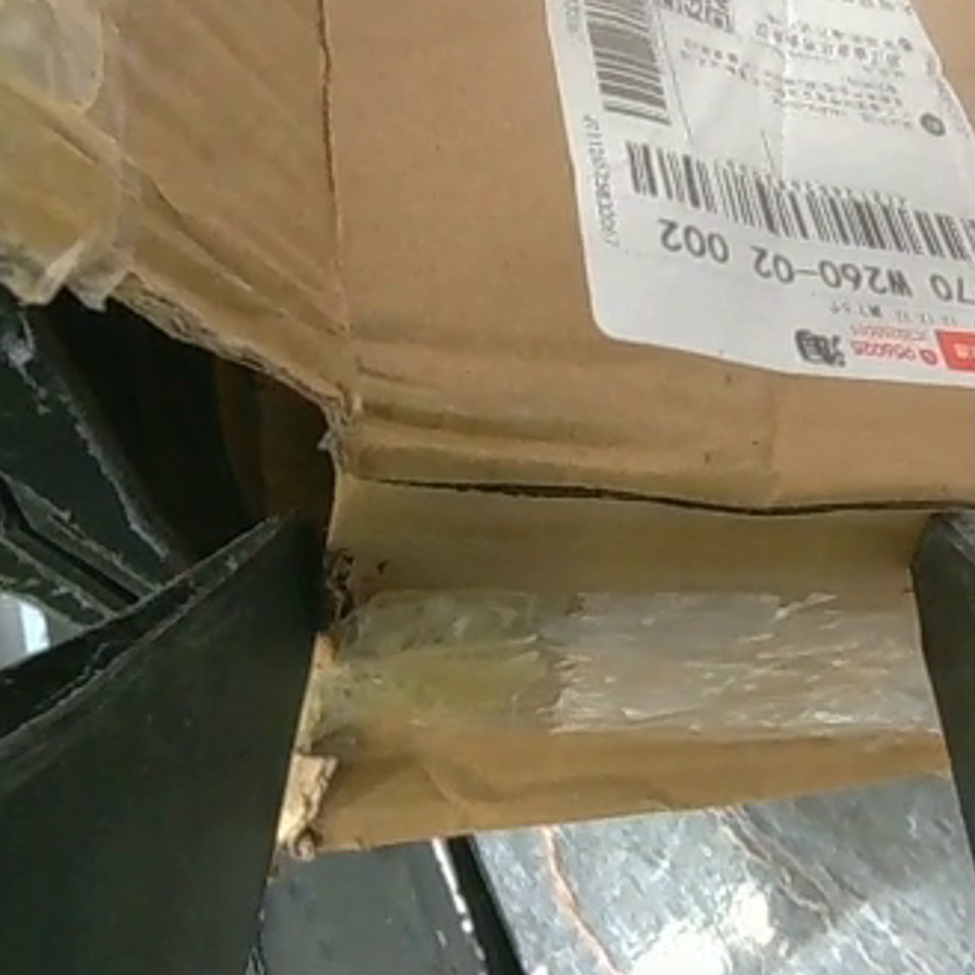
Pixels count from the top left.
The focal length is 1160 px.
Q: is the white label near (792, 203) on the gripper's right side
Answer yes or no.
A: yes
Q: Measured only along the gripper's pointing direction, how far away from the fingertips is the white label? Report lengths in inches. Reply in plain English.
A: In the gripper's forward direction, the gap from the tips to the white label measures 1.5 inches.
